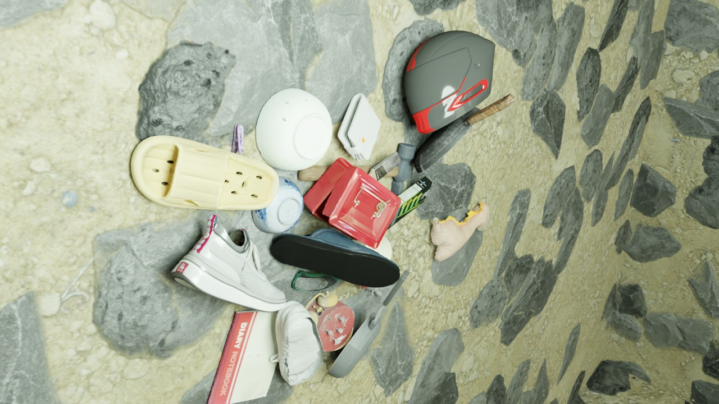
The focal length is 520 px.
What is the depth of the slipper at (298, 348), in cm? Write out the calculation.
Edges: (292, 300), (304, 382)
True size parallel to the image plane ≈ 17.3 cm
Apparent size = √((304 - 292)² + (382 - 300)²) = 83 px
Distance from the camera = focal length × true size / apparent size = 520 × 17.3 / 83 = 108.4 cm
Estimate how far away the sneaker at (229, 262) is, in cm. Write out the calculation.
Edges: (184, 255), (284, 306)
True size parallel to the image plane ≈ 20.2 cm
Apparent size = √((284 - 184)² + (306 - 255)²) = 112 px
Distance from the camera = focal length × true size / apparent size = 520 × 20.2 / 112 = 93.8 cm
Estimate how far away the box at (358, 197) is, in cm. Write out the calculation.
Edges: (316, 181), (389, 226)
True size parallel to the image plane ≈ 17.4 cm
Apparent size = √((389 - 316)² + (226 - 181)²) = 86 px
Distance from the camera = focal length × true size / apparent size = 520 × 17.4 / 86 = 105.2 cm
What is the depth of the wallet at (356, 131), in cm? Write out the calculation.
Edges: (366, 98), (345, 150)
True size parallel to the image plane ≈ 11.6 cm
Apparent size = √((366 - 345)² + (150 - 98)²) = 56 px
Distance from the camera = focal length × true size / apparent size = 520 × 11.6 / 56 = 107.7 cm
